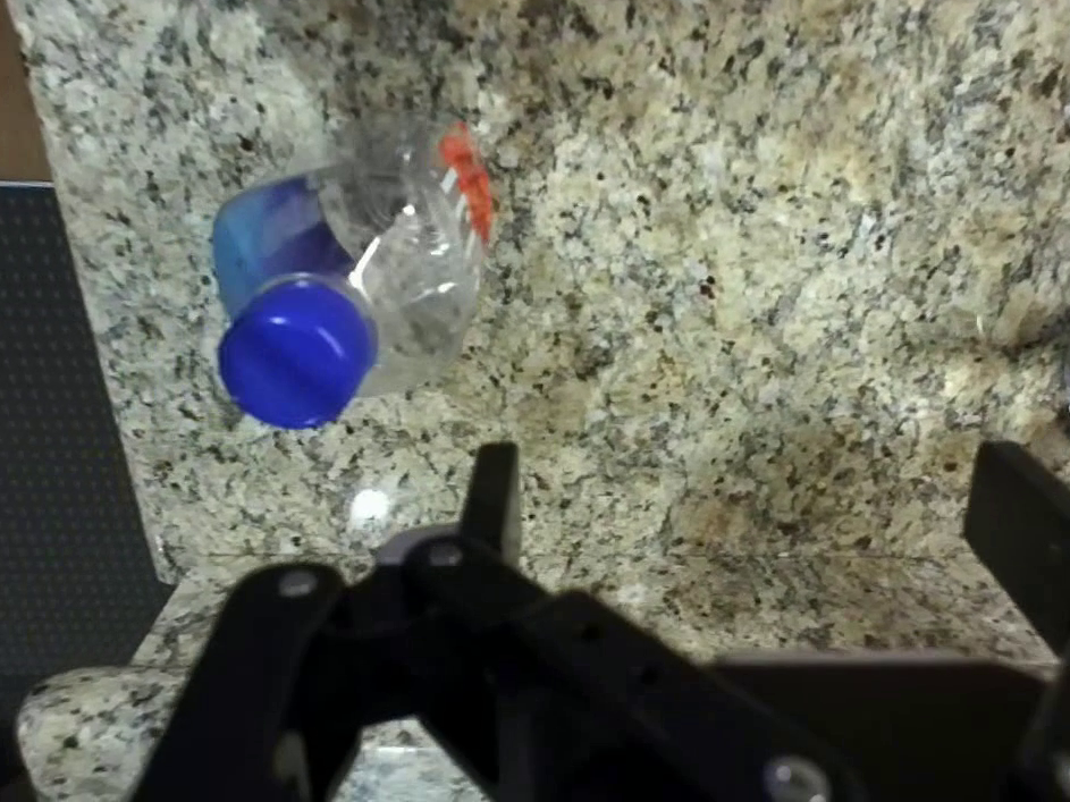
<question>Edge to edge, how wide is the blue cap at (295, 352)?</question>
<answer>2.9 cm</answer>
